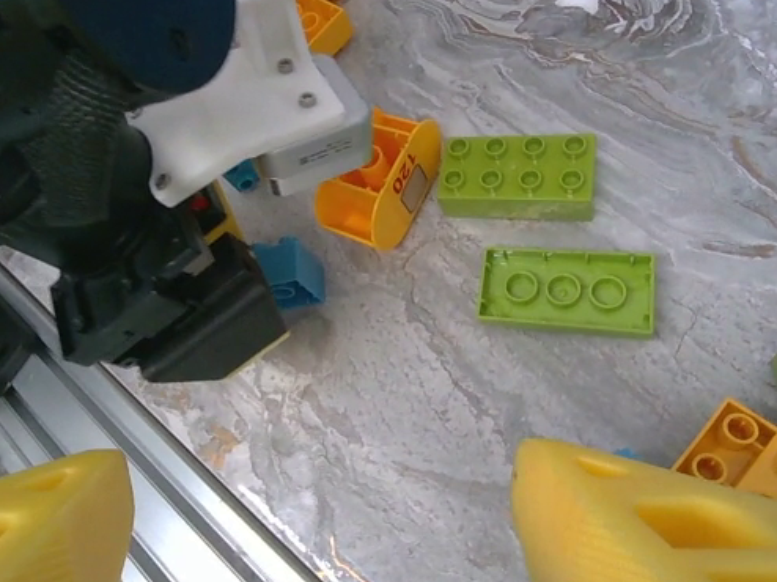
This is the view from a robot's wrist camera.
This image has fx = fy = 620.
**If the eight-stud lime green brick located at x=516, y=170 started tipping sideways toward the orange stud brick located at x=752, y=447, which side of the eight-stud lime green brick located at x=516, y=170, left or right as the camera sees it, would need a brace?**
Right.

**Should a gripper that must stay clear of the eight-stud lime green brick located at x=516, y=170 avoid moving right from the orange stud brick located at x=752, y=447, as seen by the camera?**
No.

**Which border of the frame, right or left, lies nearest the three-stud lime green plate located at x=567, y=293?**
Right.

